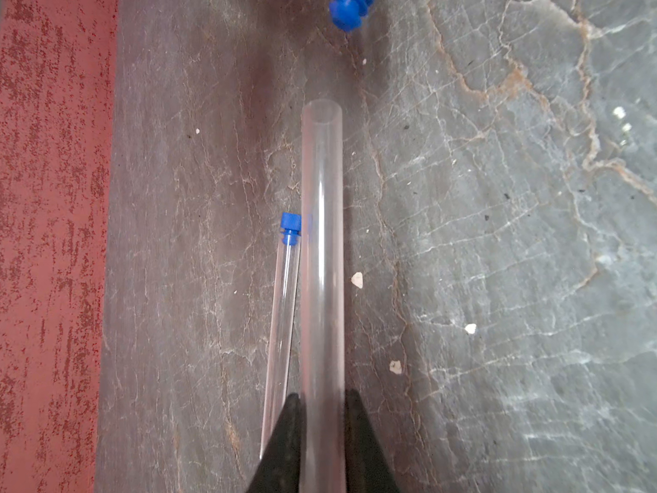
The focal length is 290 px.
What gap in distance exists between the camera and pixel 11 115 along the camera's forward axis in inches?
15.78

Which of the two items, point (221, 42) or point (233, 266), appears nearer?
point (233, 266)

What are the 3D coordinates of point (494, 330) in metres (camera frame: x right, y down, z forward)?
(0.073, 0.035, 0.128)

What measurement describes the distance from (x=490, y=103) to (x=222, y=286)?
232mm

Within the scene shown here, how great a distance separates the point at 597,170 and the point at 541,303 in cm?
5.2

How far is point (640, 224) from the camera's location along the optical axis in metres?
0.103

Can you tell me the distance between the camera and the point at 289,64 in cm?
22.1

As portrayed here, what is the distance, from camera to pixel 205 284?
0.274 metres

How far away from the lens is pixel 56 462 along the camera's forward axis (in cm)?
41.5

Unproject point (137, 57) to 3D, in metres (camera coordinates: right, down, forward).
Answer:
(-0.289, -0.268, 0.426)

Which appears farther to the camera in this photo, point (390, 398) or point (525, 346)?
point (390, 398)

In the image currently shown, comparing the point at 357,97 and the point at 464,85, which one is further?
the point at 357,97

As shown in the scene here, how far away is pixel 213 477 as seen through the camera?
0.813 ft

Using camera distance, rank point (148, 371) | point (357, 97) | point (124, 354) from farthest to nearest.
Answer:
1. point (124, 354)
2. point (148, 371)
3. point (357, 97)

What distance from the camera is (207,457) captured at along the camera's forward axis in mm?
255

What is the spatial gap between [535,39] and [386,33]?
8.0 cm

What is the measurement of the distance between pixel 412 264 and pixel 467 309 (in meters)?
0.033

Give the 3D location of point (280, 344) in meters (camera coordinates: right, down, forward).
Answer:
(-0.035, 0.065, 0.206)

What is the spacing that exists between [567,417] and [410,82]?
6.33 inches

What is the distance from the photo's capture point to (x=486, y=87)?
0.446 feet

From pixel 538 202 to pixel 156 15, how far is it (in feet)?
1.677

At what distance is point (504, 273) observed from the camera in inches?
5.01

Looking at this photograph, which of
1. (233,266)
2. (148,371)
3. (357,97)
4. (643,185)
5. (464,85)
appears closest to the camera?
(643,185)
